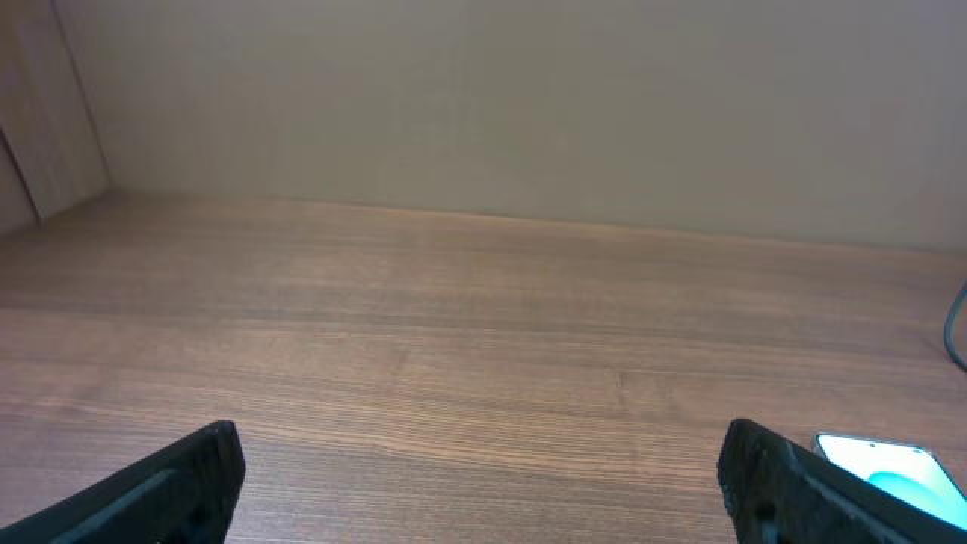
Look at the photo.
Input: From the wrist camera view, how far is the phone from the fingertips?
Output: 34.5 centimeters
